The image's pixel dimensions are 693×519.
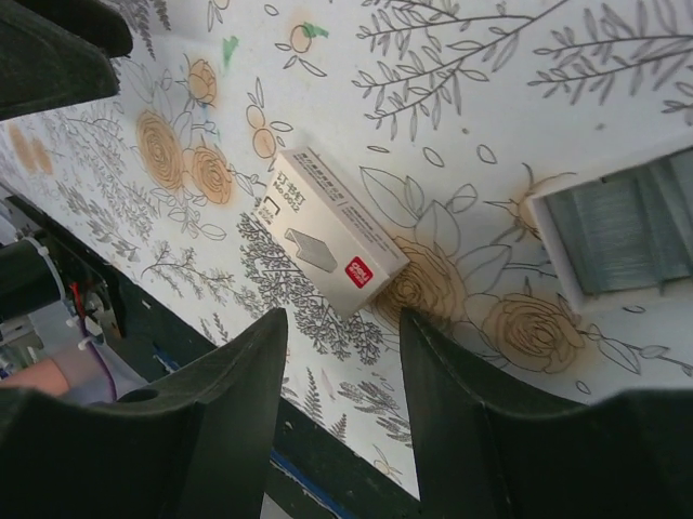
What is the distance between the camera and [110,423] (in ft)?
0.140

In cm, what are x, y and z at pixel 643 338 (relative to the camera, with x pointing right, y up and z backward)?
(7.4, -1.9, -10.6)

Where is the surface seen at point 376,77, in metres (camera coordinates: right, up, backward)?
(0.008, 0.054, -0.122)

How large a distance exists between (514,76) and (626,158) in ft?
0.102

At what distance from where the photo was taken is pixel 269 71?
0.479ft

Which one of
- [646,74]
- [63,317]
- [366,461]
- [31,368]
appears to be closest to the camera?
[646,74]

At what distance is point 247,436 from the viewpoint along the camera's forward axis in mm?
92

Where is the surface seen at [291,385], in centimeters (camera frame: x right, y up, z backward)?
(-2.9, -6.4, -22.4)

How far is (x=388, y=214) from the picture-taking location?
5.49 inches

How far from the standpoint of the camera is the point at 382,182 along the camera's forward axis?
13.5 cm

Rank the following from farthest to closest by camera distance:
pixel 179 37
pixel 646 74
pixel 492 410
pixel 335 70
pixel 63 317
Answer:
pixel 63 317, pixel 179 37, pixel 335 70, pixel 646 74, pixel 492 410

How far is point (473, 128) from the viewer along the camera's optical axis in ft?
0.363

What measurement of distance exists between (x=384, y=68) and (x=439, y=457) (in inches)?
3.96

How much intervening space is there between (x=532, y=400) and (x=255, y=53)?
0.137 metres

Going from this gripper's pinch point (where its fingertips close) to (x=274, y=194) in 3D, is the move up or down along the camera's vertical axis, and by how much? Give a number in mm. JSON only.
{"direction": "up", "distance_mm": 43}

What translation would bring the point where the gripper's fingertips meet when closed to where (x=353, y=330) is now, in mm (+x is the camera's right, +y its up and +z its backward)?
(4, -8, -25)

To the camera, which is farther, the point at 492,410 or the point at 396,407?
the point at 396,407

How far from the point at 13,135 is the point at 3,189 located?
11.9cm

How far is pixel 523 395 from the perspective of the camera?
75mm

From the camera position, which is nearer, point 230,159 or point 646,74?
point 646,74

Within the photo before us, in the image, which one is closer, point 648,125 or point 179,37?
point 648,125

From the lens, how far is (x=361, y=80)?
0.411 feet

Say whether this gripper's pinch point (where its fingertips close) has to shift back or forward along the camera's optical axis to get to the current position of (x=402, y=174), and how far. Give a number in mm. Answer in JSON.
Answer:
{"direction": "back", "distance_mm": 19}

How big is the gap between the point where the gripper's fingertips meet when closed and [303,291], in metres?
0.040

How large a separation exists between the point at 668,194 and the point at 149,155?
218 millimetres

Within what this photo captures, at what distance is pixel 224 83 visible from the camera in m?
0.162

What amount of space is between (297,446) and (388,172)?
0.187 m
